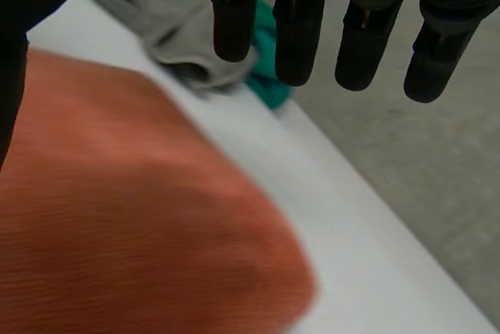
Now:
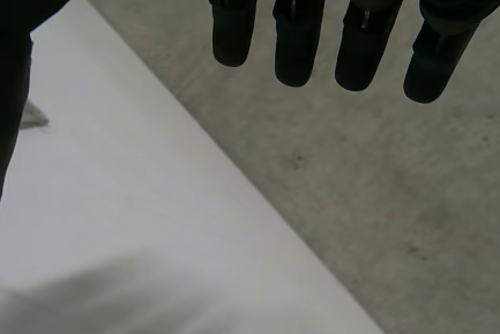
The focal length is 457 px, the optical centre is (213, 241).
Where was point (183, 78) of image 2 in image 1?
[446, 239]
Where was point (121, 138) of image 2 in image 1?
out of view
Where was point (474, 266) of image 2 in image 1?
out of view
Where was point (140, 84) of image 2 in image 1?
[409, 257]
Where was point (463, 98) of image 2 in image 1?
out of view
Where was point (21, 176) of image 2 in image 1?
out of view
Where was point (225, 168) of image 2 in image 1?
out of view
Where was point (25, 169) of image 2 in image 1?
out of view
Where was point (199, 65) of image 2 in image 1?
[468, 228]
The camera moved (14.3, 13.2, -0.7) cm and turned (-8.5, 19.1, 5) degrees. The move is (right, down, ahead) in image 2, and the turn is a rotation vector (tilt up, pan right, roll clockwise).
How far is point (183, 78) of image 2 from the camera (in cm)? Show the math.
Same point in image 1: (446, 239)
Lens distortion: small
With the camera's turn undone = (446, 239) rotated by (8.5, -19.1, -5) degrees = (275, 161)
Parallax in x = 275 - 183 = 92 px
Pixels from centre = 275 - 213 = 62 px
Depth = (focal length * move right - pixels from centre * move ahead) / parallax = (457 * 14.3 - 62 * (-0.7)) / 92 = (6535.1 - (-43.4)) / 92 = 6578.5 / 92 = 71.5 cm
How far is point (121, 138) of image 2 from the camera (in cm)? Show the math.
Same point in image 1: out of view, so can't triangulate
Estimated depth ≈ 44.9 cm
